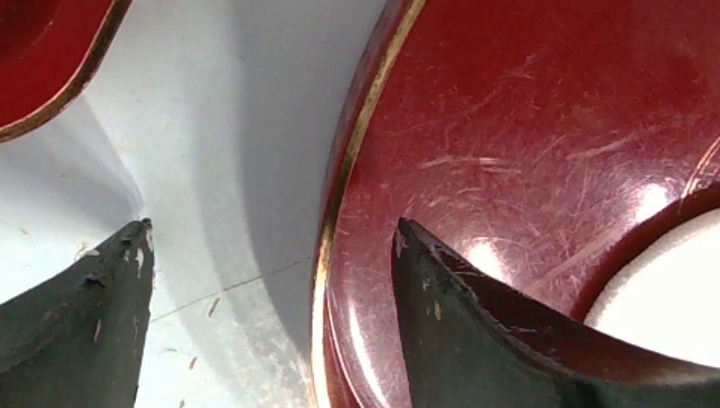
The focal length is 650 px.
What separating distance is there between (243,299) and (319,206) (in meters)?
0.032

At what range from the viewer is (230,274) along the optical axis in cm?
16.1

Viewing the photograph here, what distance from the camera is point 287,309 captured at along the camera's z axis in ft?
0.570

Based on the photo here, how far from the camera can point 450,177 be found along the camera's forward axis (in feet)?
0.544

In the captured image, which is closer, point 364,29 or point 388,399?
point 364,29

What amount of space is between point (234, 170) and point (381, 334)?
2.67 inches

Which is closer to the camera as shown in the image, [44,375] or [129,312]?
[44,375]

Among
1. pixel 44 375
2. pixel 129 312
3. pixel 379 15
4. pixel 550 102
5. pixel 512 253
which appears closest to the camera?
pixel 44 375

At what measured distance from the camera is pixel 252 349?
0.581 ft

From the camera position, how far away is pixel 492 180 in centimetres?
17.1

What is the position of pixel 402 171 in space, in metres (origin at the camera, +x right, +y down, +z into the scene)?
(0.010, -0.008, 0.160)

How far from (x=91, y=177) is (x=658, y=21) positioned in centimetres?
13.8

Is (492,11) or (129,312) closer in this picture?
(129,312)

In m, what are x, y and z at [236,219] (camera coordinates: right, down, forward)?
(-0.030, 0.004, 0.154)

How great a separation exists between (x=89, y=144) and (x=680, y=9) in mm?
142

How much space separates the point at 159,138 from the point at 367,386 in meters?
0.099

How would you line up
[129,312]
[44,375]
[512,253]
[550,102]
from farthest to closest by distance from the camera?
1. [512,253]
2. [550,102]
3. [129,312]
4. [44,375]

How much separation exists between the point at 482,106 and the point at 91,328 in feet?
0.336

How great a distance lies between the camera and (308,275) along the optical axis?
0.558 feet

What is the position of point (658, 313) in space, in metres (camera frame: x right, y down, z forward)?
(0.091, 0.033, 0.215)

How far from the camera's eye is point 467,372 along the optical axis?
94mm

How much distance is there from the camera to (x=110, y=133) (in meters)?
0.132

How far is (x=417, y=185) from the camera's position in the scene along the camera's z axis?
16.4cm
